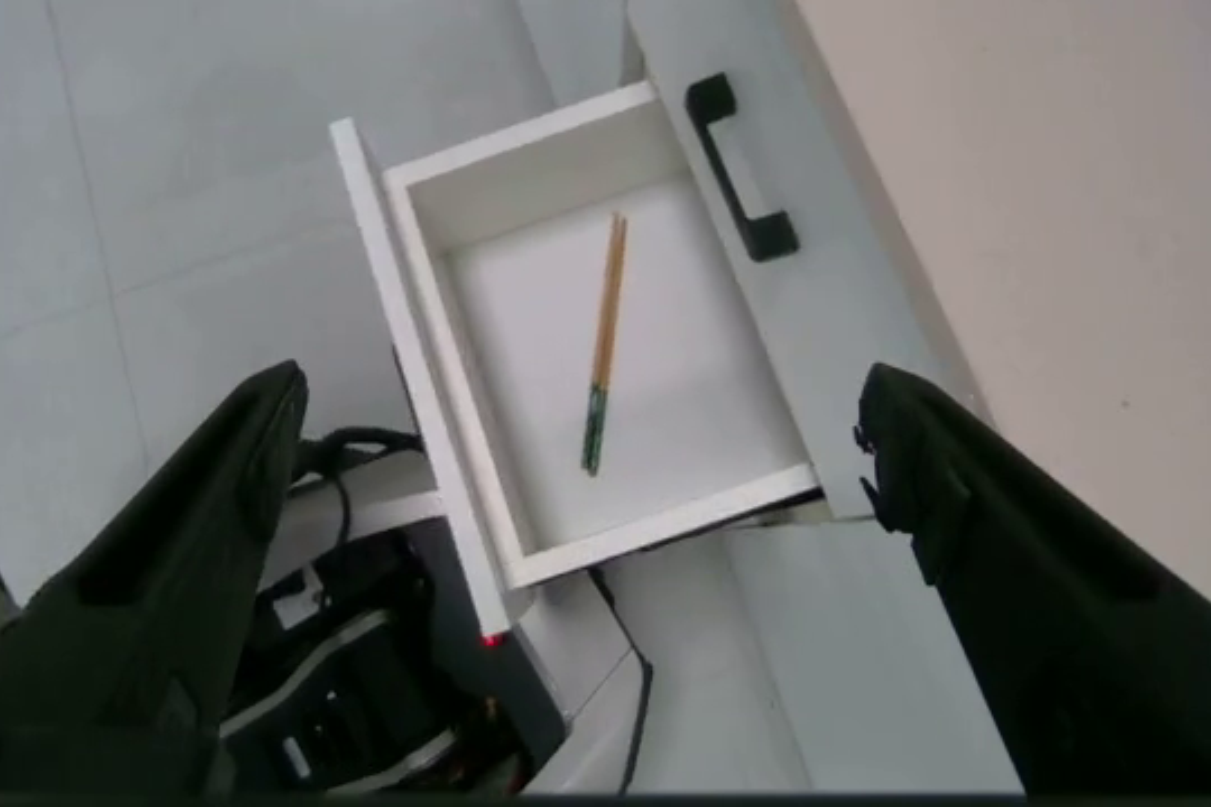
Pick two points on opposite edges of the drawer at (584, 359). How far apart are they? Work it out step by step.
True size ≈ 32.2 cm
Edges: (509, 131), (647, 546)
Size in pixels = √((647 - 509)² + (546 - 131)²) = 437 px
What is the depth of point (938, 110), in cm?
23.4
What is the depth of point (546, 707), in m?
0.740
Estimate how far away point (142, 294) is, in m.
1.164
